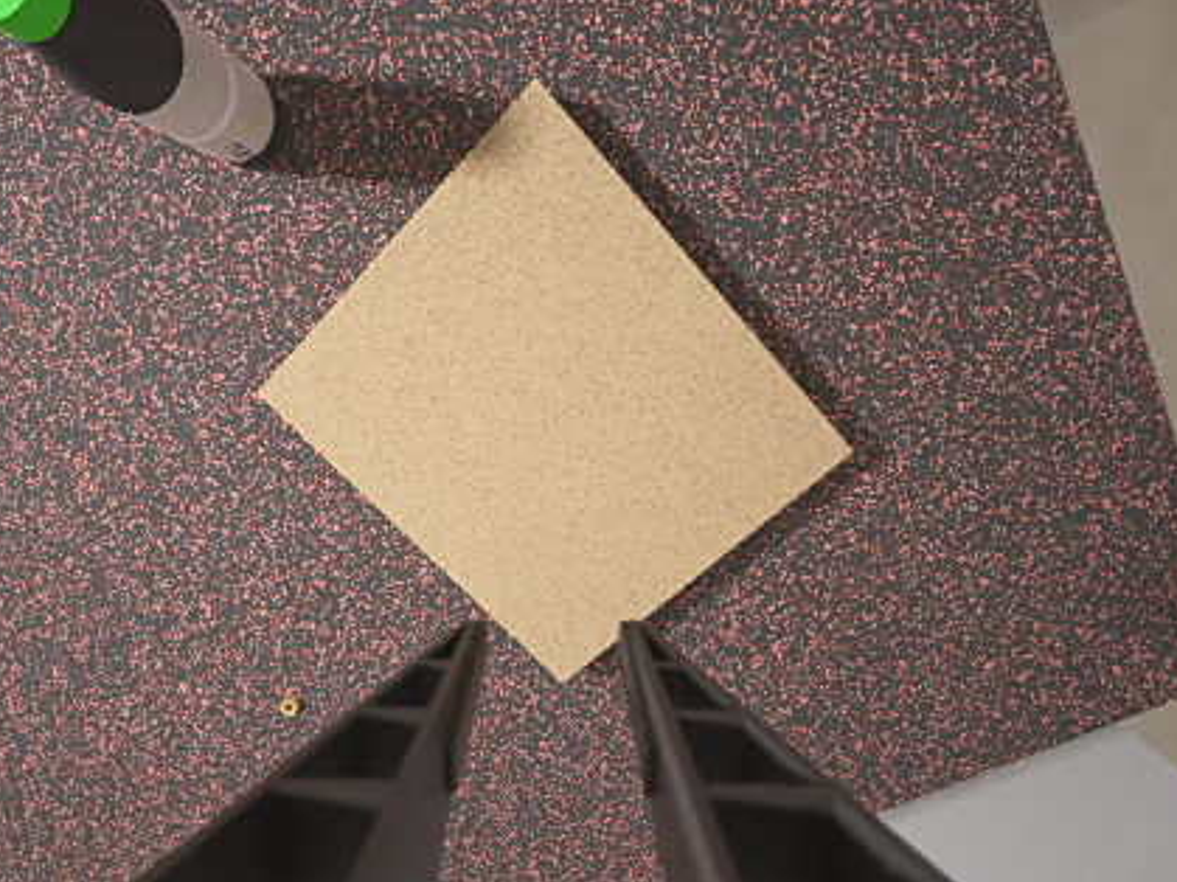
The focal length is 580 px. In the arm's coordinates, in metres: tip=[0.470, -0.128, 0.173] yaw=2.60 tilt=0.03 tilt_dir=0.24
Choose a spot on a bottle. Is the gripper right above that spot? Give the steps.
Bottle: at (119, 46)
Spot straight below the gripper: (564, 440)
Gap right in the image ≈ -0.141 m
Gap up in the image ≈ 0.146 m
Image right, in the arm's axes = (cos(yaw), sin(yaw)) = (cos(2.60), sin(2.60)) = (-0.857, 0.516)
Image up, in the arm's axes = (-sin(yaw), cos(yaw)) = (-0.516, -0.857)
Move = gap right × image right + gap up × image up = -0.141 × (-0.857, 0.516) + 0.146 × (-0.516, -0.857) = (0.046, -0.198) m
Goal = tip + move = (0.470, -0.128) + (0.046, -0.198) = (0.516, -0.326) m
Distance to move = √(0.046² + (-0.198)²) = 0.203 m
Lined up (within 0.02 m)? 0.203 ≥ 0.02, so no
